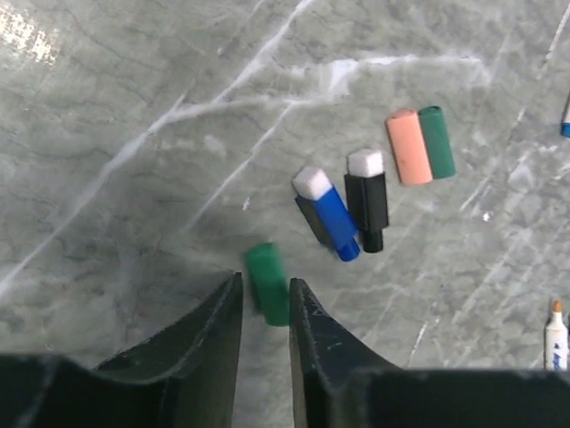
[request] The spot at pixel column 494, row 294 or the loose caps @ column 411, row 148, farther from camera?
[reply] The spot at pixel column 494, row 294 is the more distant one.
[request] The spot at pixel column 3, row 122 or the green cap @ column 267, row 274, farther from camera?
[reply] The green cap @ column 267, row 274 is the more distant one.
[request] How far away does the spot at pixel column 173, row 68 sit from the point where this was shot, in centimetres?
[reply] Somewhere near 13.0 centimetres.
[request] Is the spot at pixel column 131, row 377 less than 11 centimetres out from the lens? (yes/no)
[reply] Yes.
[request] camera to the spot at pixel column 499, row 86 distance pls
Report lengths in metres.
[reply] I'd say 0.211 metres.
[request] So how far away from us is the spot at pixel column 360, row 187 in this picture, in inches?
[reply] Its depth is about 6.5 inches.
